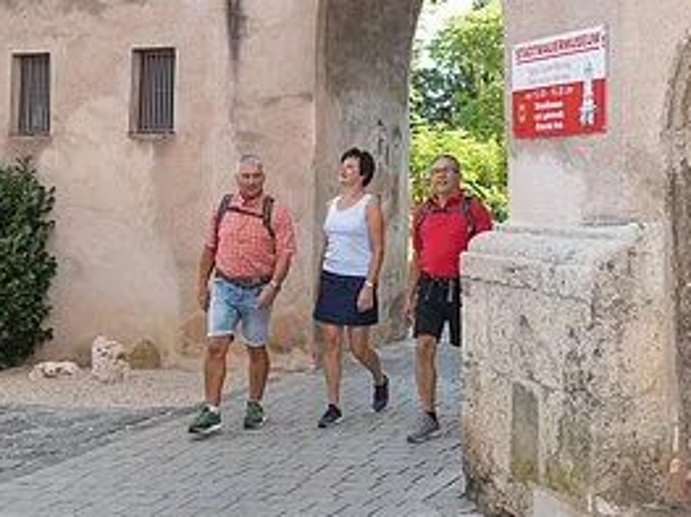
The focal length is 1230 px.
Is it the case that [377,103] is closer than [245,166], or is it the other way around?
[245,166]

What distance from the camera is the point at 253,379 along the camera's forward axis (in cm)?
814

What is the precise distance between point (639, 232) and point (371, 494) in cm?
229

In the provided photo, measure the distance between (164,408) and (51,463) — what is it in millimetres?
1702

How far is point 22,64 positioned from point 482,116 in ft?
62.5

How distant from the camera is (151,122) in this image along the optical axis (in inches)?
438

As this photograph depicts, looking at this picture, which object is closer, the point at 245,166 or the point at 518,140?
the point at 518,140

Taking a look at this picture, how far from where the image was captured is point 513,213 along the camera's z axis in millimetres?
5541

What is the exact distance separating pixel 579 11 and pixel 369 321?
3278 mm

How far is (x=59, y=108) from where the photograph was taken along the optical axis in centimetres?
1145

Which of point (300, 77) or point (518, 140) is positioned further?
point (300, 77)

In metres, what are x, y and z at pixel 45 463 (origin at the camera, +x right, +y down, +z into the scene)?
(-1.73, 1.18, 7.47)

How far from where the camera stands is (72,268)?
37.7ft

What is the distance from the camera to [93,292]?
449 inches

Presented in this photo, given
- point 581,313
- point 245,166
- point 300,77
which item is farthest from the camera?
point 300,77

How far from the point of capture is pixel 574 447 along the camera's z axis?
487 cm

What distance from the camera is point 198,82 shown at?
422 inches

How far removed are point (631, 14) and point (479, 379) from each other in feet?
6.04

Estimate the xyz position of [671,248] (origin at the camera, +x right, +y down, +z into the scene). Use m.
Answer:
(1.28, -0.04, 4.73)

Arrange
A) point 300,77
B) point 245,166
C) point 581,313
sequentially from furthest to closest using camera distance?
point 300,77 → point 245,166 → point 581,313

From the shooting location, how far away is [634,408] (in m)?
4.75

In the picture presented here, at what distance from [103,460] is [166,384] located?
273cm

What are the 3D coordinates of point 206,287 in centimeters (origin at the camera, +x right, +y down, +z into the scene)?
(-85, 17, 772)
